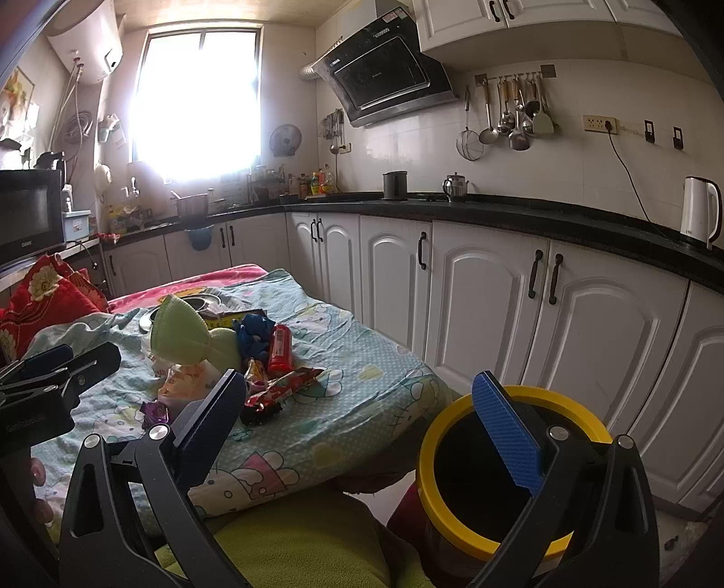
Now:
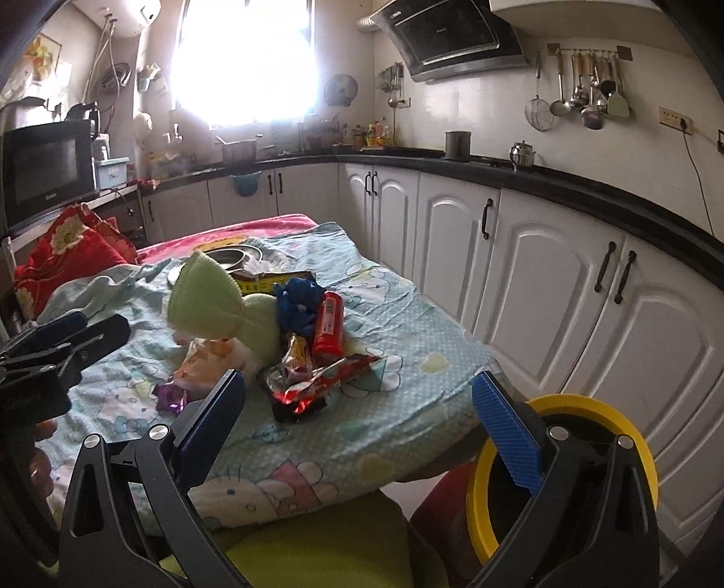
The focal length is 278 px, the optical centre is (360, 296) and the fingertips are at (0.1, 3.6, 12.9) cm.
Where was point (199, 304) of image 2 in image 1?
[175, 336]
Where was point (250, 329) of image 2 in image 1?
[216, 356]
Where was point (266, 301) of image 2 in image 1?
[227, 333]
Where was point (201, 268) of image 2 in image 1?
[175, 307]
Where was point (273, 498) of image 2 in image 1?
[246, 484]
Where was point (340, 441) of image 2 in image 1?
[295, 434]
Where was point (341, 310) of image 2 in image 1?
[290, 338]
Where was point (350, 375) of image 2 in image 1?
[300, 386]
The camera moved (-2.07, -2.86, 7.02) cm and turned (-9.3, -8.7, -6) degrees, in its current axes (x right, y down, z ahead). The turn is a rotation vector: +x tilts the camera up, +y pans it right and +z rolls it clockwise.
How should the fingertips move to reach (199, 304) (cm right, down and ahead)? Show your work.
In image 1: (175, 336)
Lens distortion: too large to triangulate
Depth by eye: about 22.9 cm
Right of the camera: about -15.0 cm
Down from the camera: about 0.7 cm
Offset = (right, down, depth) - fingertips = (-15.0, 0.7, 22.9) - (0.1, 3.6, 12.9) = (-15.1, -2.9, 10.0) cm
Is that point where the fingertips would close? no
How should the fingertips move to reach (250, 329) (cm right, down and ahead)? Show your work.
In image 1: (216, 356)
Lens distortion: too large to triangulate
Depth by eye: about 26.5 cm
Right of the camera: about -11.1 cm
Down from the camera: about 3.3 cm
Offset = (right, down, depth) - fingertips = (-11.1, 3.3, 26.5) - (0.1, 3.6, 12.9) = (-11.2, -0.3, 13.6) cm
Is that point where the fingertips would close? no
